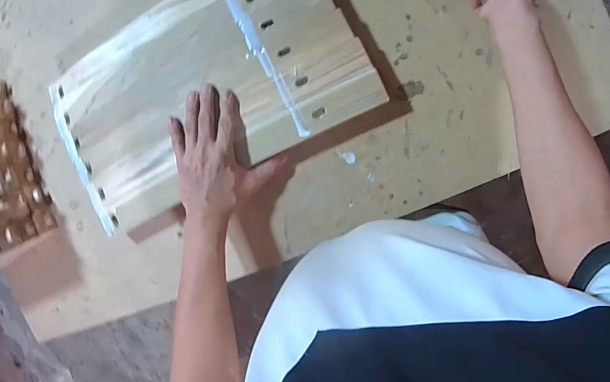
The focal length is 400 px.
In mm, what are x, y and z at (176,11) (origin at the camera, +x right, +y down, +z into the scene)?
(-182, -249, 492)

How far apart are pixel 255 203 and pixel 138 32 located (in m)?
0.300

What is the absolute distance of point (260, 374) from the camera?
0.305m

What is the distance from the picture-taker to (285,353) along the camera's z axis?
0.306 m

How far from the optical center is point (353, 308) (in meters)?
0.297

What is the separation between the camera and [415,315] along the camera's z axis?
0.261 metres

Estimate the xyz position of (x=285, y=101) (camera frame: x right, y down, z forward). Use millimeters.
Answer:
(-25, -113, 489)

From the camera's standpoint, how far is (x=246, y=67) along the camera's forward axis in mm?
491

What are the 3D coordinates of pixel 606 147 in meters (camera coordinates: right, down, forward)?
(1.191, -0.180, 1.230)

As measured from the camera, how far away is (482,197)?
1229 mm

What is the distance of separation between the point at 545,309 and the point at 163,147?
48.4cm

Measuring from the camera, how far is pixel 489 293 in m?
0.249

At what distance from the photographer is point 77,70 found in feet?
1.720

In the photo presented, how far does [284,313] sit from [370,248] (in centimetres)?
10.2

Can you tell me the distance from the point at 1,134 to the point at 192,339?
1.657 feet

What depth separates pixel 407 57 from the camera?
1.663ft
